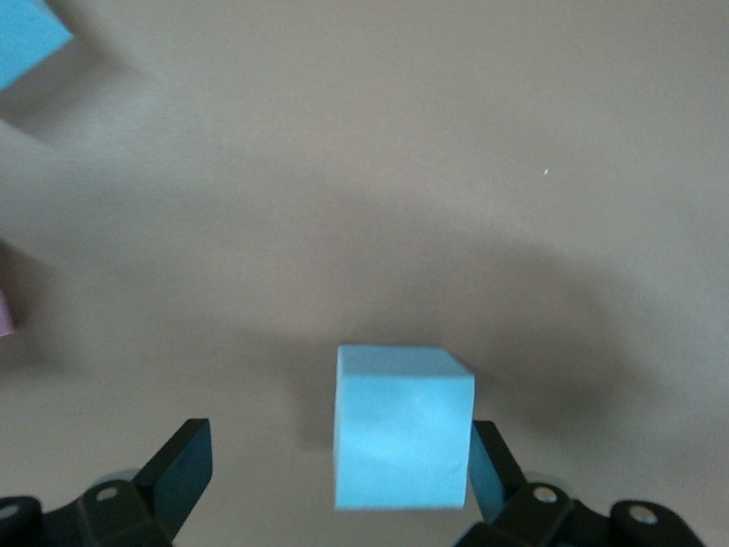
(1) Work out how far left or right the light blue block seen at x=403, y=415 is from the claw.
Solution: 1.0 inches right
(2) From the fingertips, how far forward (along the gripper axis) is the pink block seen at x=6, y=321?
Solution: around 2.7 inches
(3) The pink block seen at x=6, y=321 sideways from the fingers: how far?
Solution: 7.1 inches left
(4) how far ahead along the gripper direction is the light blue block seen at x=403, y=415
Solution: around 1.0 inches
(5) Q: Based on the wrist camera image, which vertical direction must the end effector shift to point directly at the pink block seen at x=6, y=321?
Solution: up
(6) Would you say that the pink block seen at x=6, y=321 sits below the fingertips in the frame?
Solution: no
